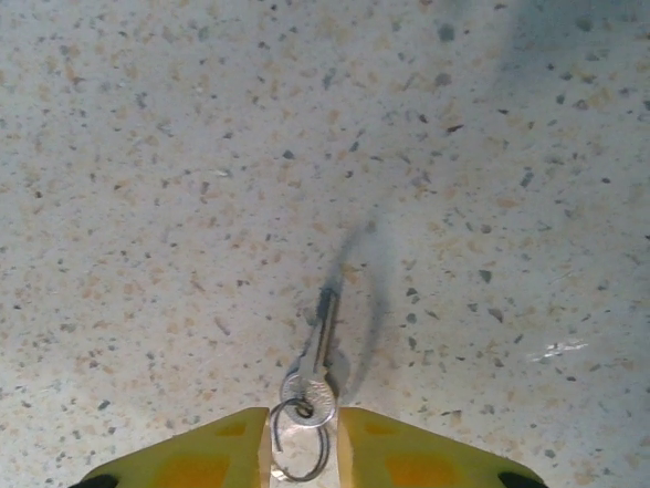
> Would a 6.1 centimeters advance of the TCP along its approach vector fall short of the thin key?
no
> Can you confirm the jaws are lined up with the thin key to within 2.3 centimeters?
yes
